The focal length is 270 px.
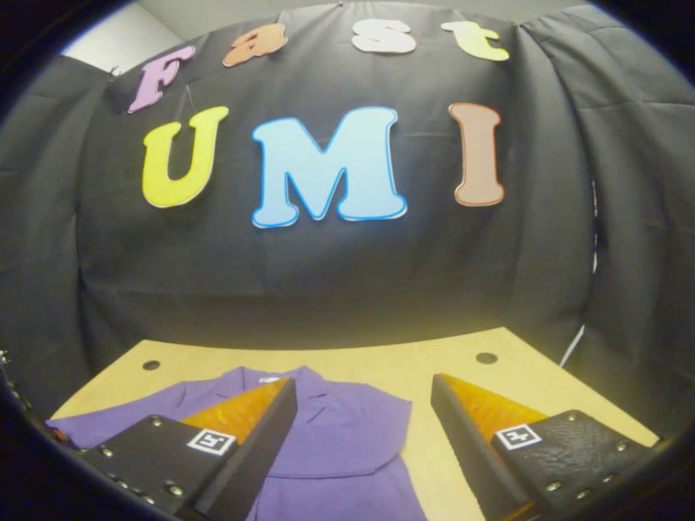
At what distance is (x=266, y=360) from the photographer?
0.56 metres

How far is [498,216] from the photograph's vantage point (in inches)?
22.94

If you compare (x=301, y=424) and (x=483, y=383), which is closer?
(x=301, y=424)

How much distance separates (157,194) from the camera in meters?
0.56

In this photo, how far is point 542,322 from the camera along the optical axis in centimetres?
59.7

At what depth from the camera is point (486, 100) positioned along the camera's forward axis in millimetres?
518

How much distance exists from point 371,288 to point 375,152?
350 mm

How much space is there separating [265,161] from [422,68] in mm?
508

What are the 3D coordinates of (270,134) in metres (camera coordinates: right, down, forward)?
(-0.188, -0.337, 0.541)

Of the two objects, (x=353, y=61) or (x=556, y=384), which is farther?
(x=353, y=61)

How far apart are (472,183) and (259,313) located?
2.074ft

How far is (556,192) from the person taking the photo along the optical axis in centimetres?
53.5

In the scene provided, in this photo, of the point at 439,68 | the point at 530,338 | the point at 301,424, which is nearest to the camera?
the point at 301,424

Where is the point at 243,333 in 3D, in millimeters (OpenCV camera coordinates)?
(-269, 211, 618)

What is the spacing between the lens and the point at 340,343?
62.5cm

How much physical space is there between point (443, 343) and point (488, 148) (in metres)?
0.57

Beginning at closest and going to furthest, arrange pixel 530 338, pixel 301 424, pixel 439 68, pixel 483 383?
pixel 301 424 < pixel 483 383 < pixel 439 68 < pixel 530 338

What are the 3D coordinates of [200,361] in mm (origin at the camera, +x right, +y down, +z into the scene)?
(-372, 285, 543)

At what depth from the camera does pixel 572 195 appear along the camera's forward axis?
1.704 ft

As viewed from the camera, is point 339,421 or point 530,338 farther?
point 530,338

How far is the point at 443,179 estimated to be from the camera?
1.830ft

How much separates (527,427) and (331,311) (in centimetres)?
56.1

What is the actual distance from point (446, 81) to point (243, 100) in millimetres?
538
